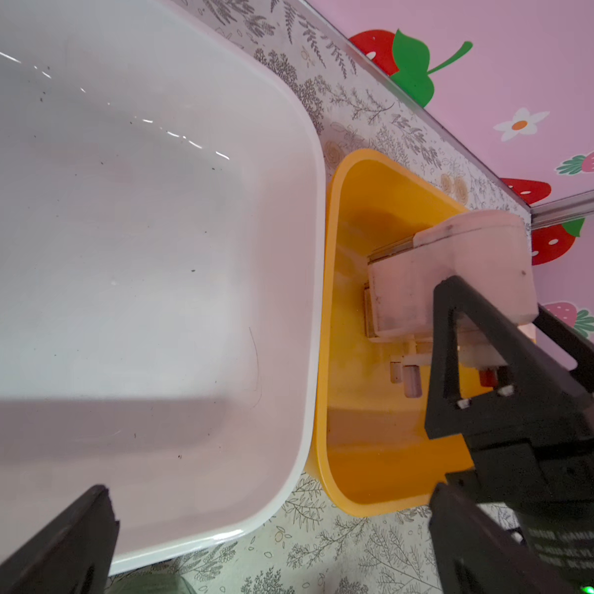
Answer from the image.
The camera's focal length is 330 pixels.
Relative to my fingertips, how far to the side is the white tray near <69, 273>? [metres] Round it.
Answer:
0.12 left
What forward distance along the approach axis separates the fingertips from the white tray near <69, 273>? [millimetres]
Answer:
121
